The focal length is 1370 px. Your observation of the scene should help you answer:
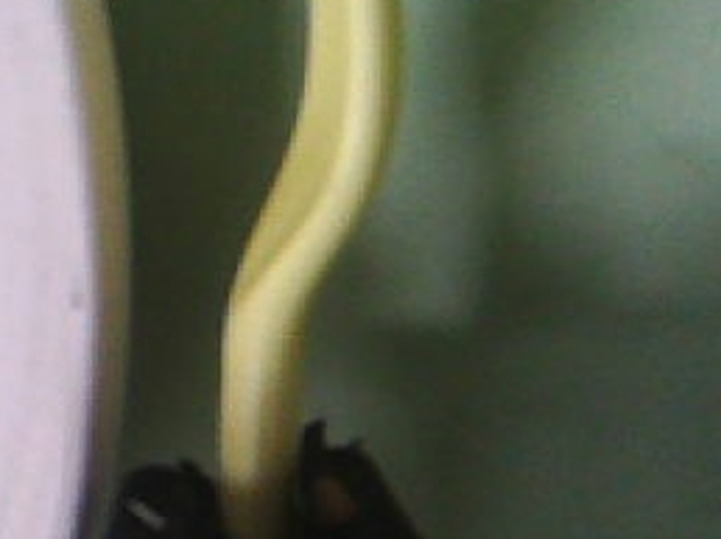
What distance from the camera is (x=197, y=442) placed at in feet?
0.50

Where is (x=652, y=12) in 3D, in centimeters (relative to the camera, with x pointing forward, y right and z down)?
(12.6, 2.6, -2.3)

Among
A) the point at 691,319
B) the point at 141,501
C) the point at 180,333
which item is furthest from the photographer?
the point at 180,333

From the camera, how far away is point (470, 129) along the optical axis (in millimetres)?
134

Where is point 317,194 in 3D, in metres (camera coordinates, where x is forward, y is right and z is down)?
(0.121, -0.004, -0.007)

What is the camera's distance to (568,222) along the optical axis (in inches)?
5.22

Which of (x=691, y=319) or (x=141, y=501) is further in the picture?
(x=691, y=319)

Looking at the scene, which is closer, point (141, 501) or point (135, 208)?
point (141, 501)

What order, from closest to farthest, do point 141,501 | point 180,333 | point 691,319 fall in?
point 141,501
point 691,319
point 180,333

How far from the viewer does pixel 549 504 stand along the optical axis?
0.14 meters

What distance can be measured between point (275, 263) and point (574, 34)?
37 mm

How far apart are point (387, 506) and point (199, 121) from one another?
0.183 feet

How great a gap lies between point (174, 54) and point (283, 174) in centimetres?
2.7

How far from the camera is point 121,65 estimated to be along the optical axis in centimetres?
14.6

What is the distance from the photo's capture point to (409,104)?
0.447 feet

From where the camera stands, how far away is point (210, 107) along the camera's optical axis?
0.472 feet

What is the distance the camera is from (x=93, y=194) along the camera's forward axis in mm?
125

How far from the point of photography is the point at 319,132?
0.412 feet

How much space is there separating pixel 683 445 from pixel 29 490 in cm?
7.4

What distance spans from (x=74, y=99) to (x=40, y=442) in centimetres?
4.7

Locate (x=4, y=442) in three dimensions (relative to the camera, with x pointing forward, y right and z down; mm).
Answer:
(160, -42, 20)

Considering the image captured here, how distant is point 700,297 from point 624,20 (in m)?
0.03

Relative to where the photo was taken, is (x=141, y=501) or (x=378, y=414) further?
(x=378, y=414)
